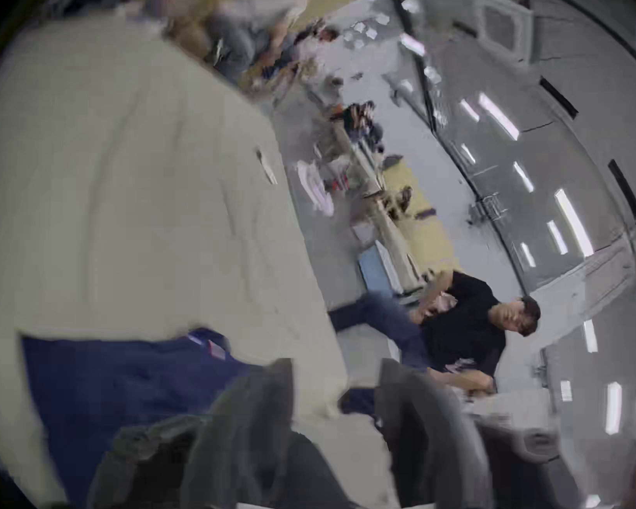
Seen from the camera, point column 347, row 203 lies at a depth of 369.6 centimeters.
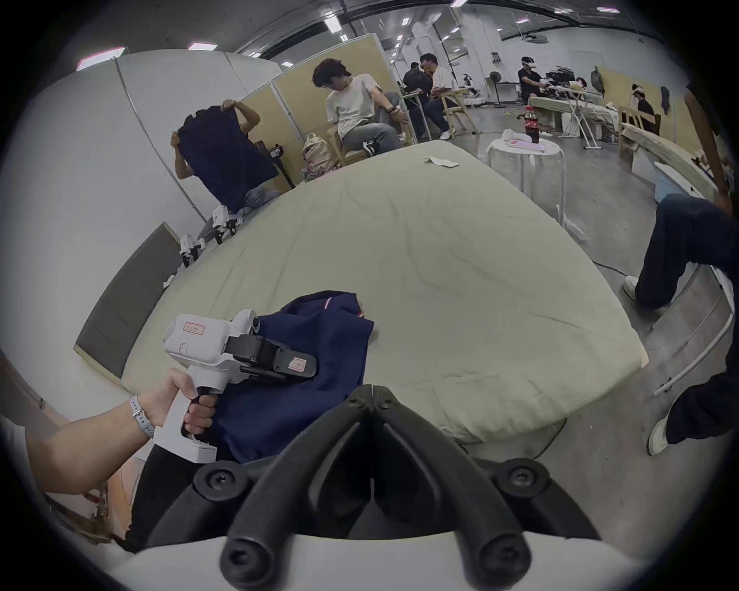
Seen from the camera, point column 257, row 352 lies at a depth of 21.9 centimeters.
